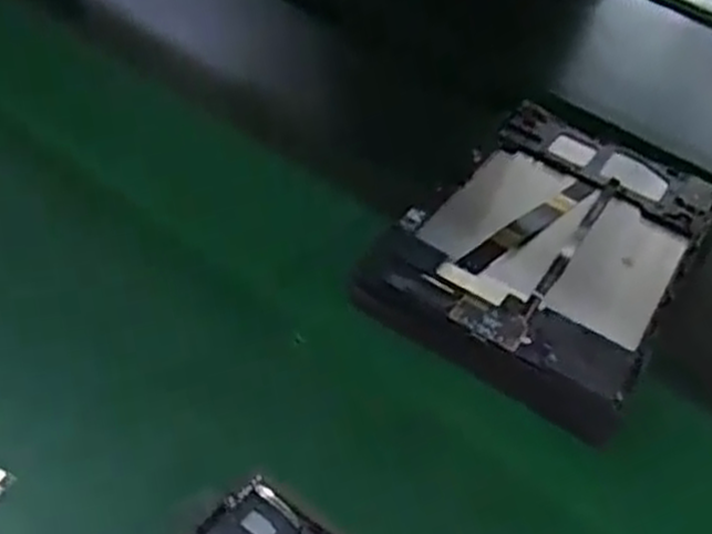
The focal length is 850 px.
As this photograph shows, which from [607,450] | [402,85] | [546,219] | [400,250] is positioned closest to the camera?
[607,450]

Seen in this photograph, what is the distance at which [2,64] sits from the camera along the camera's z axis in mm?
655

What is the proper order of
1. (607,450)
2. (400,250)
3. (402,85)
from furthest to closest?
1. (402,85)
2. (400,250)
3. (607,450)

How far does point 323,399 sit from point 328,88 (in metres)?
0.684

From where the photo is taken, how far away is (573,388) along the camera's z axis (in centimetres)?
41.5

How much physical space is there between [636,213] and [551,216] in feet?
0.203

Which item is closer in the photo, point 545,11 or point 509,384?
point 509,384

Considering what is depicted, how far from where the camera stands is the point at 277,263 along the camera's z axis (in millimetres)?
508

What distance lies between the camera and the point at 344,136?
1079 millimetres

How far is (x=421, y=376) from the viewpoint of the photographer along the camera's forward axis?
0.432 meters

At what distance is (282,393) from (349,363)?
3.7 cm

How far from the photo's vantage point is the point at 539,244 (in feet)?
1.635

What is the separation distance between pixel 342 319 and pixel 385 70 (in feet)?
2.191

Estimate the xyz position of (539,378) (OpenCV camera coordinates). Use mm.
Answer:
(90, 55, 419)

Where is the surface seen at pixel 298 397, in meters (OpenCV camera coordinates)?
(-0.029, 0.065, 0.427)

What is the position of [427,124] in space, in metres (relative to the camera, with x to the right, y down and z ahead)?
(0.094, -0.187, 1.120)

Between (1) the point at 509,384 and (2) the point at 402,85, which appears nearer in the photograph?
(1) the point at 509,384

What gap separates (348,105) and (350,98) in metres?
0.011

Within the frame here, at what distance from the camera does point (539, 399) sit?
0.419m

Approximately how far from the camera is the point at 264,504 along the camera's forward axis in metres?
0.325

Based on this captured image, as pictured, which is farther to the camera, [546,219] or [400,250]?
[546,219]

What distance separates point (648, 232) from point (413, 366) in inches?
7.64

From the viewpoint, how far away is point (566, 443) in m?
0.412
